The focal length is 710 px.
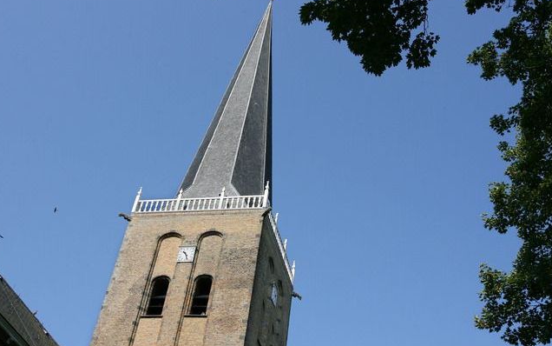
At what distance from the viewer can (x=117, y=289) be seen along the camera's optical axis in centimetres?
2529

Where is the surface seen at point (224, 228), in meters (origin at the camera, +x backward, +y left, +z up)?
(-26.21, 1.92, -2.04)

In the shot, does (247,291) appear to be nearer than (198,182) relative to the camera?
Yes

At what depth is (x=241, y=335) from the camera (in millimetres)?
22960

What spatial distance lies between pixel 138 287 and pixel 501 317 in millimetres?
15696

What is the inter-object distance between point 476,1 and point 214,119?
79.9 ft

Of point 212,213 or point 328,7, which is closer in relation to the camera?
point 328,7

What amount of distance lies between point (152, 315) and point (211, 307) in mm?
2136

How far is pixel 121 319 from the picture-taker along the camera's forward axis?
2434 centimetres

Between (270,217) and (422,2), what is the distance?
1846 centimetres

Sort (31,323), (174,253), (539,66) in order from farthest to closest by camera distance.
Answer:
(174,253)
(31,323)
(539,66)

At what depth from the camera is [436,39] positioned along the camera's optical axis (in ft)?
31.1

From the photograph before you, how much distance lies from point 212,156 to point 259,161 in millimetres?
2080

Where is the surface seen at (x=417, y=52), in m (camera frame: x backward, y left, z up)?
(-9.48, -1.89, 1.61)

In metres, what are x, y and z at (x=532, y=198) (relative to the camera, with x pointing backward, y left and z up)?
(-12.08, -4.38, -0.44)

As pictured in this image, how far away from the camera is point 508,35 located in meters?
12.3

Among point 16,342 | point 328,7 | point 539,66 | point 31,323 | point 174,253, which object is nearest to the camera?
point 328,7

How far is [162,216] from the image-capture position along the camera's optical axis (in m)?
27.4

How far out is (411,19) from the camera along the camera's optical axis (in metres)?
9.30

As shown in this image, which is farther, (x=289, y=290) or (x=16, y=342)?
(x=289, y=290)

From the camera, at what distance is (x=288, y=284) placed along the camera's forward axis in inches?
1183

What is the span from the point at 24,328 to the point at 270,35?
910 inches

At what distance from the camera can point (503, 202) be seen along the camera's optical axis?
43.5ft
